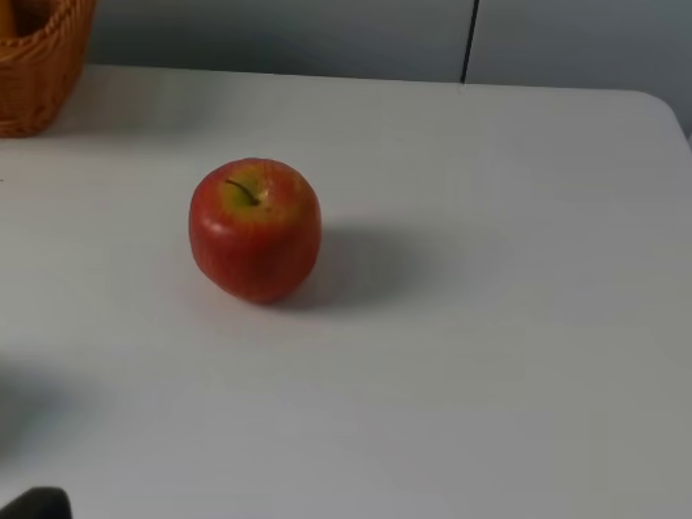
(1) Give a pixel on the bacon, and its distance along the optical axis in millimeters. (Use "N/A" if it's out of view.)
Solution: N/A
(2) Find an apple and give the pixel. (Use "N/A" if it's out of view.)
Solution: 254,227
